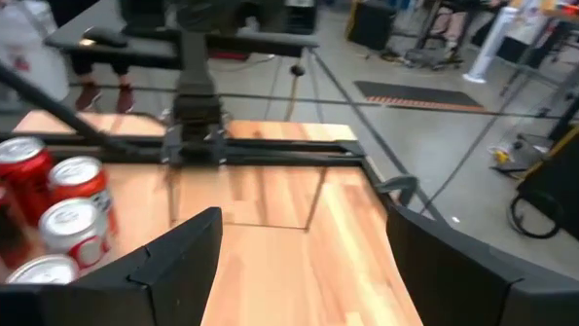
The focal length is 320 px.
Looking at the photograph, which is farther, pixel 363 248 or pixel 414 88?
pixel 414 88

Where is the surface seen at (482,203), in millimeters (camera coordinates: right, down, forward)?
(1248, 266, 2067)

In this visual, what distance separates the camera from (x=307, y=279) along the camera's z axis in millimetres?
421

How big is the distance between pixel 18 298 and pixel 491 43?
475.2 cm

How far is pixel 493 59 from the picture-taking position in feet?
14.23

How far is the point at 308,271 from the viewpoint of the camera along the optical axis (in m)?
0.43

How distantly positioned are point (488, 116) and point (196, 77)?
354.5 cm

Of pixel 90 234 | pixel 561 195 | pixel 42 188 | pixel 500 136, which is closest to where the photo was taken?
pixel 90 234

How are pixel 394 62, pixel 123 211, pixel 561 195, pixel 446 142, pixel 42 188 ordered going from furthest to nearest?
pixel 394 62, pixel 446 142, pixel 561 195, pixel 123 211, pixel 42 188

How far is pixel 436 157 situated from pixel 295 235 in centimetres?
227.6

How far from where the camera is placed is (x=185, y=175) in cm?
60.3

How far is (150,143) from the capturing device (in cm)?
63.7

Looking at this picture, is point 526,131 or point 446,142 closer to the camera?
point 446,142

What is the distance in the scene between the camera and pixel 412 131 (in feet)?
8.95

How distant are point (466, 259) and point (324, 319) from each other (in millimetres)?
403

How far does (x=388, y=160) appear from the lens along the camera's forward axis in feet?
7.58

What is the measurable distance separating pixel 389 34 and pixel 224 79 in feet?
8.26

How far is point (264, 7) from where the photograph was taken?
0.895ft

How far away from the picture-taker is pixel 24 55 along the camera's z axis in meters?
1.92

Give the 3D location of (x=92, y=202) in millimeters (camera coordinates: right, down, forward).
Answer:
(-230, 47, 358)

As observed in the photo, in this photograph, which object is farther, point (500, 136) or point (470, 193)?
point (500, 136)

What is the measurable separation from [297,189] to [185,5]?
0.43 m

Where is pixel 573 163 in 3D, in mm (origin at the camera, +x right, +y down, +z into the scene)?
(1634, 6, 1849)
